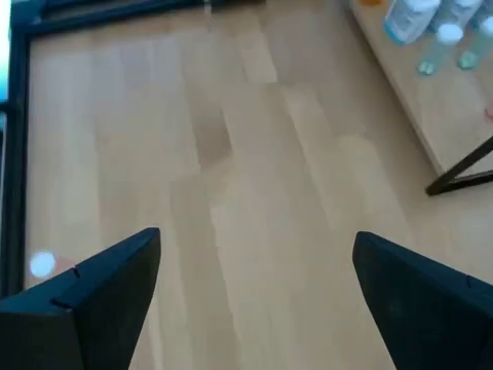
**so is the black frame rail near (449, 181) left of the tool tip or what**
no

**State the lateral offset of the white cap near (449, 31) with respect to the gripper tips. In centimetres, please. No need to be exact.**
That's 24 cm to the right.

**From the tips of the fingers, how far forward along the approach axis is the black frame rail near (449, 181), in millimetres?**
About 261 mm.

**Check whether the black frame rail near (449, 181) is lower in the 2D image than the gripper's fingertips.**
No.

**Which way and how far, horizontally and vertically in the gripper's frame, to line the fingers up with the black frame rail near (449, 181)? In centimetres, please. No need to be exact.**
It's 24 cm to the right and 7 cm down in the gripper's frame.

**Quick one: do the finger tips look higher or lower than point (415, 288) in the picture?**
In the picture, the finger tips appear higher than point (415, 288).

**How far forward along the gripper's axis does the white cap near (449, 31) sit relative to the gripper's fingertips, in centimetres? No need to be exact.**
32 cm ahead.

